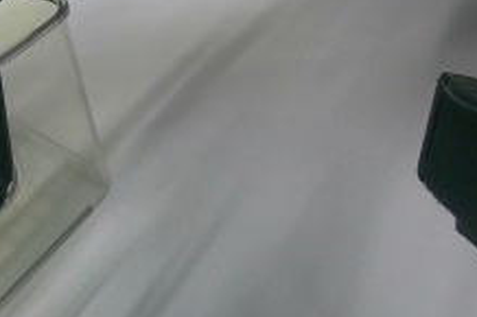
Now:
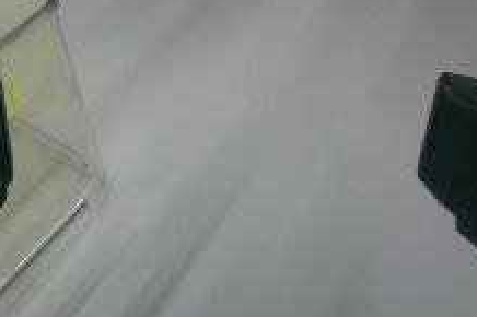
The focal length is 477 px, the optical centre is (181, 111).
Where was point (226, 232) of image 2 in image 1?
[227, 236]
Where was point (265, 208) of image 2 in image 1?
[266, 212]
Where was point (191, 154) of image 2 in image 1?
[193, 159]
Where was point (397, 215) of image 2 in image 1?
[393, 219]
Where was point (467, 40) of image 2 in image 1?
[462, 49]
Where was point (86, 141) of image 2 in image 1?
[91, 145]
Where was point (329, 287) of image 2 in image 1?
[327, 289]
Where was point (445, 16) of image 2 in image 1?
[440, 26]
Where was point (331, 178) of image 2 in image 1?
[329, 183]
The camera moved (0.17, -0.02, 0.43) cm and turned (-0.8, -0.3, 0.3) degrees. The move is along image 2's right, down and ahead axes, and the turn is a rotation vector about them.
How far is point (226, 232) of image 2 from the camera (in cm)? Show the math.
Same point in image 1: (227, 236)
Lens distortion: small
With the camera's turn undone = (227, 236) rotated by (0.8, 0.3, -0.3) degrees = (230, 229)
Disparity in x = 230 - 226 = 4 px, too small to triangulate
Depth by eye ~ 15.6 cm
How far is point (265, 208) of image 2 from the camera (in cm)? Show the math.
Same point in image 1: (266, 212)
Lens distortion: small
With the camera's turn undone = (266, 212) rotated by (0.8, 0.3, -0.3) degrees = (269, 205)
Disparity in x = 269 - 265 = 4 px, too small to triangulate
Depth by eye ~ 16.1 cm
